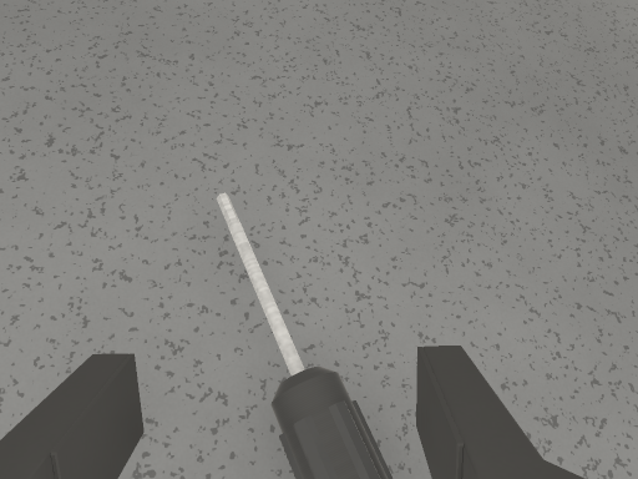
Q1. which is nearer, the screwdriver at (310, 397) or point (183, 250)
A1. Of the screwdriver at (310, 397) and point (183, 250), nearest the camera position is the screwdriver at (310, 397).

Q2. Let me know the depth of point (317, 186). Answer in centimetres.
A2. Point (317, 186) sits 16.4 cm from the camera.

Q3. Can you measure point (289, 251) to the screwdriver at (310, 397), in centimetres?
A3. Point (289, 251) and the screwdriver at (310, 397) sit about 5.0 cm from each other.

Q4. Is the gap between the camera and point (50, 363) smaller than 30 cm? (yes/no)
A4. Yes.

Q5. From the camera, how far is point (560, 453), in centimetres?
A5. Along the camera's viewing axis, point (560, 453) is 13.1 cm out.

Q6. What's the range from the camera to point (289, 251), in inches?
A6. Point (289, 251) has a depth from the camera of 5.9 in.

